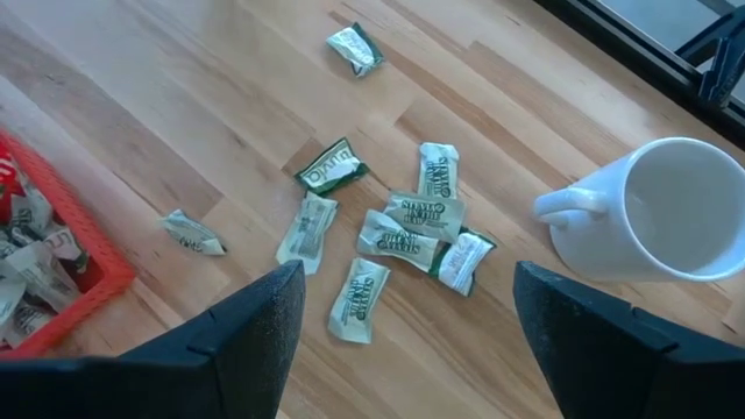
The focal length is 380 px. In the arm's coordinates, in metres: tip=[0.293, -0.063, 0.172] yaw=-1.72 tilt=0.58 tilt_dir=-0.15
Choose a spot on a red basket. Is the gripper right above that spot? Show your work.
Red basket: pixel (107, 278)
Going straight down, the gripper lands at: (392, 287)
Offset right in the picture ≈ -0.185 m
Offset up in the picture ≈ 0.004 m
Picture right, in the arm's axes = (cos(yaw), sin(yaw)) = (cos(-1.72), sin(-1.72)) = (-0.149, -0.989)
Picture up, in the arm's axes = (-sin(yaw), cos(yaw)) = (0.989, -0.149)
Move = offset right × picture right + offset up × picture up = -0.185 × (-0.149, -0.989) + 0.004 × (0.989, -0.149) = (0.032, 0.182) m
Goal = tip + move = (0.293, -0.063) + (0.032, 0.182) = (0.325, 0.119) m
Length of the move = √(0.032² + 0.182²) = 0.185 m
Lined up (within 0.02 m)? 0.185 ≥ 0.02, so no
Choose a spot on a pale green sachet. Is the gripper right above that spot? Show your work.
Pale green sachet: pixel (350, 318)
Going straight down, the gripper lands at: (392, 287)
Offset right in the picture ≈ -0.031 m
Offset up in the picture ≈ -0.023 m
Picture right, in the arm's axes = (cos(yaw), sin(yaw)) = (cos(-1.72), sin(-1.72)) = (-0.149, -0.989)
Picture up, in the arm's axes = (-sin(yaw), cos(yaw)) = (0.989, -0.149)
Move = offset right × picture right + offset up × picture up = -0.031 × (-0.149, -0.989) + (-0.023) × (0.989, -0.149) = (-0.018, 0.034) m
Goal = tip + move = (0.293, -0.063) + (-0.018, 0.034) = (0.275, -0.029) m
Length of the move = √((-0.018)² + 0.034²) = 0.038 m
Lined up (within 0.02 m)? 0.038 ≥ 0.02, so no
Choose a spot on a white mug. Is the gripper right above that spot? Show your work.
White mug: pixel (645, 220)
Going straight down, the gripper lands at: (392, 287)
Offset right in the picture ≈ 0.199 m
Offset up in the picture ≈ 0.051 m
Picture right, in the arm's axes = (cos(yaw), sin(yaw)) = (cos(-1.72), sin(-1.72)) = (-0.149, -0.989)
Picture up, in the arm's axes = (-sin(yaw), cos(yaw)) = (0.989, -0.149)
Move = offset right × picture right + offset up × picture up = 0.199 × (-0.149, -0.989) + 0.051 × (0.989, -0.149) = (0.021, -0.204) m
Goal = tip + move = (0.293, -0.063) + (0.021, -0.204) = (0.314, -0.267) m
Length of the move = √(0.021² + (-0.204)²) = 0.205 m
Lined up (within 0.02 m)? 0.205 ≥ 0.02, so no
